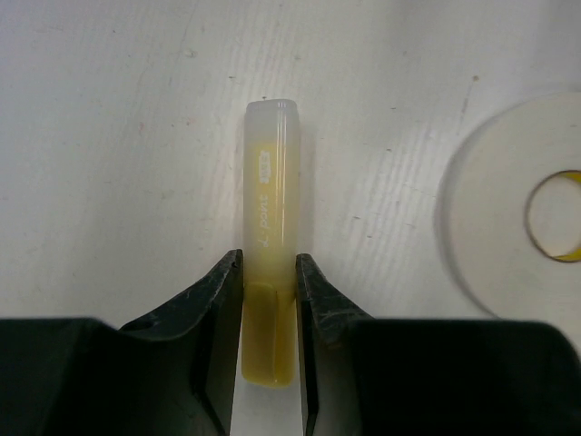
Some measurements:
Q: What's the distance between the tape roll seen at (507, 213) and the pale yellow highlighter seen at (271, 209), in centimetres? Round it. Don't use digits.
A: Eleven centimetres
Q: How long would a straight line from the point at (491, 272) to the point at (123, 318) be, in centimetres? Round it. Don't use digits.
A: Seventeen centimetres
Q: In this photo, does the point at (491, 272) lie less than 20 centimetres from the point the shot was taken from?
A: Yes
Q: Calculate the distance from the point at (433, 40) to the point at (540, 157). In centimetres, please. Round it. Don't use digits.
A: Seven centimetres
